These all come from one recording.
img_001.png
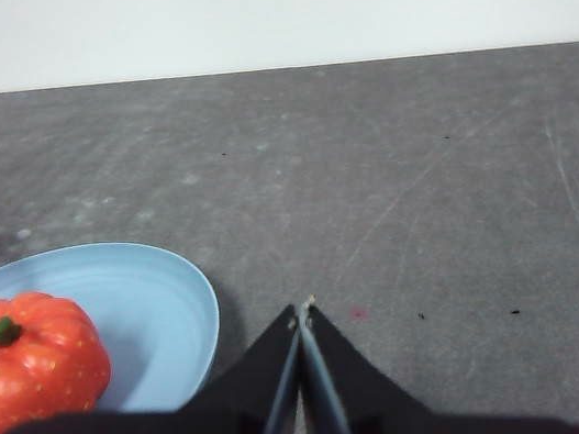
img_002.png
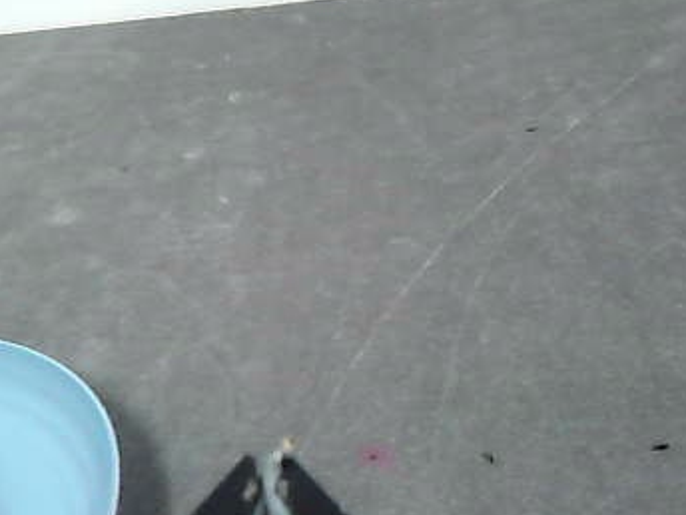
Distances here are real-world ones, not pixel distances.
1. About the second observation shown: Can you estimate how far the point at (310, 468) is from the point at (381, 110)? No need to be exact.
29 centimeters
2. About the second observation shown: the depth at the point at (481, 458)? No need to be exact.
29 centimeters
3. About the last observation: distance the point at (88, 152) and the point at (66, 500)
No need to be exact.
28 centimeters
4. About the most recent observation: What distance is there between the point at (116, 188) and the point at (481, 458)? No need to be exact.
27 centimeters
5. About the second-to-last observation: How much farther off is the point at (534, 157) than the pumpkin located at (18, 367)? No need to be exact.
21 centimeters
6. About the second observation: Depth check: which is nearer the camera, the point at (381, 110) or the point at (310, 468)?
the point at (310, 468)
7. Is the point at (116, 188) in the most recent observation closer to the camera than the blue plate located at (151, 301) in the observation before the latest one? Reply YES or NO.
NO
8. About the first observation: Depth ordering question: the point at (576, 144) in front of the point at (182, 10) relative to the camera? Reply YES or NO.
YES
